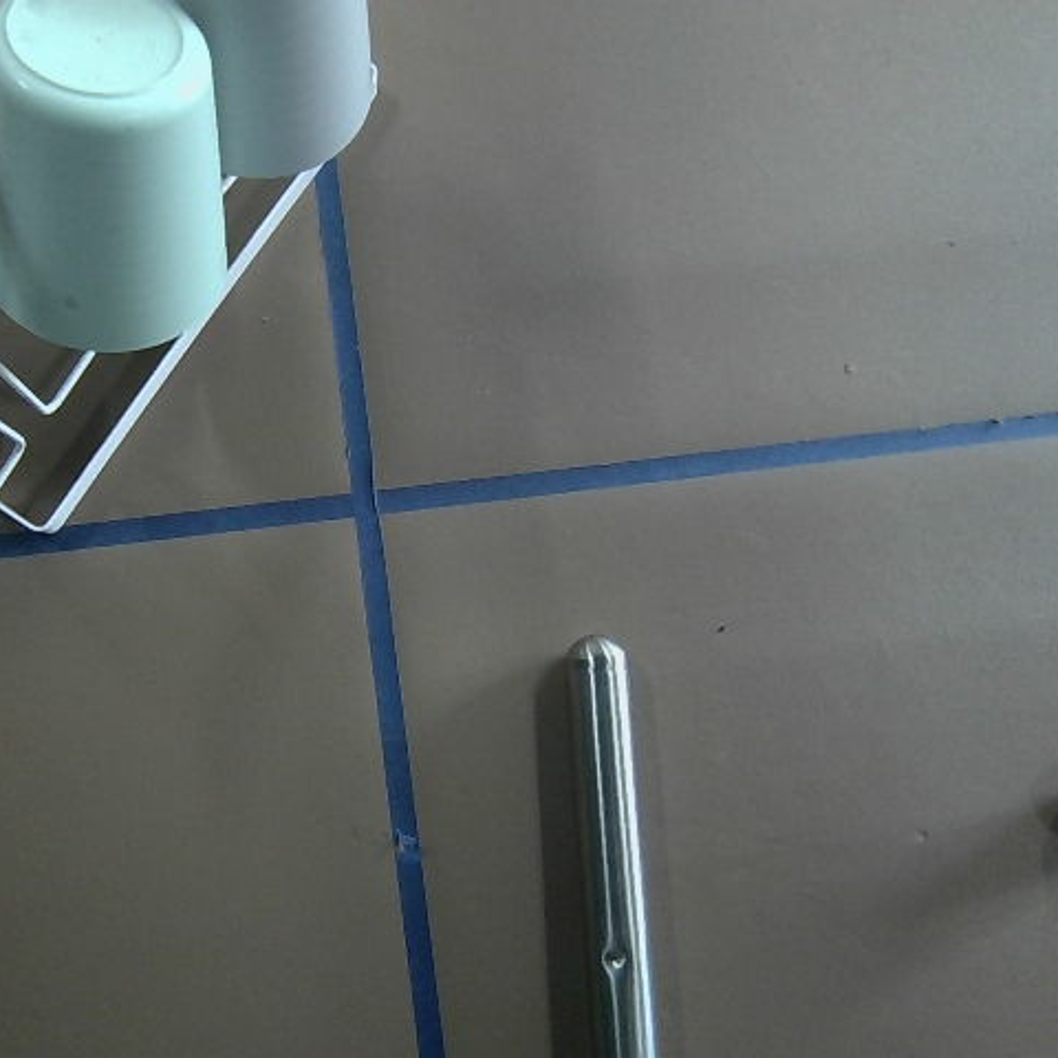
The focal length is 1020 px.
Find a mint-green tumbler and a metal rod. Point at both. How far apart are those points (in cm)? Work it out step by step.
Mint-green tumbler: at (102, 230), depth ≈ 27.7 cm
Metal rod: at (620, 964), depth ≈ 37.9 cm
Gap in the image plane ≈ 29.0 cm
Depth gap = 37.9 − 27.7 = 10.2 cm
Distance = √(gap in the image plane² + depth gap²) = √(29.0² + 10.2²) = 30.7 cm
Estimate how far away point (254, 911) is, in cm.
39.0
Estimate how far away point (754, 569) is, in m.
0.414
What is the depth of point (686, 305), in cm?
42.2
